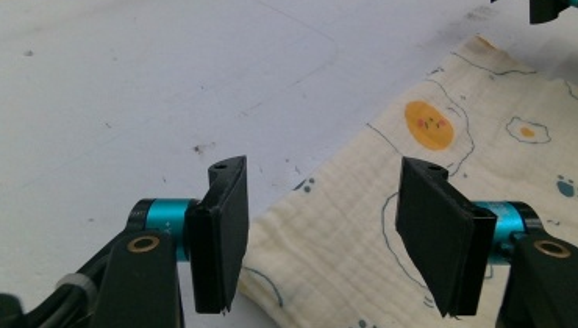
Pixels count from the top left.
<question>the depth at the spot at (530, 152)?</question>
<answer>227 millimeters.</answer>
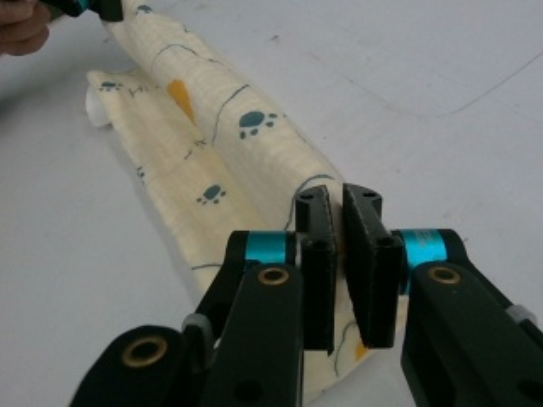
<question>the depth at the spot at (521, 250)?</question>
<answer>143 millimeters.</answer>
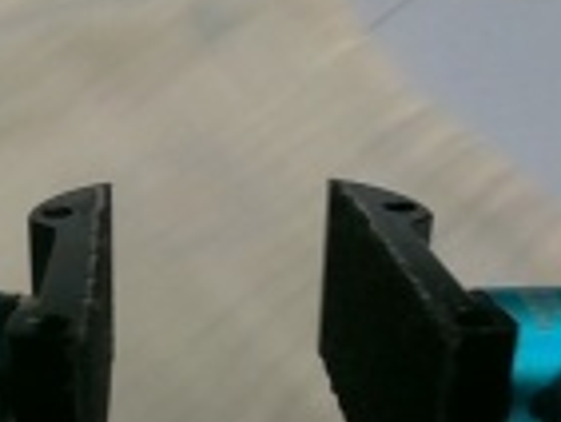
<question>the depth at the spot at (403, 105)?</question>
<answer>210 millimeters.</answer>
